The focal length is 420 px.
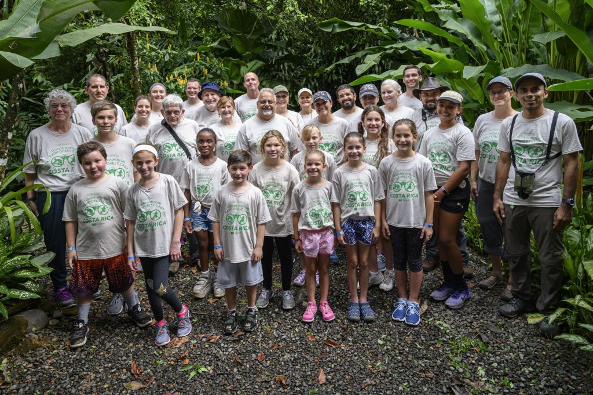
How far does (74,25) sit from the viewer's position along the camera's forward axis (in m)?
6.96

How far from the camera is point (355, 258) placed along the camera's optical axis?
151 inches

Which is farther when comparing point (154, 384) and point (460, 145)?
point (460, 145)

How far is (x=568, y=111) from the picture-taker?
154 inches

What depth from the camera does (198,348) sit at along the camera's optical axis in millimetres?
3490

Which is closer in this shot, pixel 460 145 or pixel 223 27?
pixel 460 145

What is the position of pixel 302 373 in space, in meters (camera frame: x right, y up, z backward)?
(0.04, -1.33, -3.17)

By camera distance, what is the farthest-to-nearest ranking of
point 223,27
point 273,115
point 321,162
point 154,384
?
point 223,27 > point 273,115 > point 321,162 > point 154,384

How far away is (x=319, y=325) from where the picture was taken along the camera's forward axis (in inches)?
147

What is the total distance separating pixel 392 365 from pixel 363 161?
1.87m

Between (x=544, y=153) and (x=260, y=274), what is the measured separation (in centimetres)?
255

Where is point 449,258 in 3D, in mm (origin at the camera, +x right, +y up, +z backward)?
(1439, -577, -3945)

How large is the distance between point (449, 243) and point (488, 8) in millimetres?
3979

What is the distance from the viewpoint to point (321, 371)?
10.4 feet

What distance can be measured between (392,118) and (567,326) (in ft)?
8.51

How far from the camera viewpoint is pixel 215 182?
4.26m

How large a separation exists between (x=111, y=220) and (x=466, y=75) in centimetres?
387

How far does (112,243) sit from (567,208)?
147 inches

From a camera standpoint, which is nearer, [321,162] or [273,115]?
[321,162]

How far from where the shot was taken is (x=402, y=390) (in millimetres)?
2957

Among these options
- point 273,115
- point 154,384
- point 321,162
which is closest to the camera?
point 154,384

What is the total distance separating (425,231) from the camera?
3.68 meters

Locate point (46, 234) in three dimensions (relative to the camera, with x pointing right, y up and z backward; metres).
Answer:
(-2.41, -0.36, -4.05)
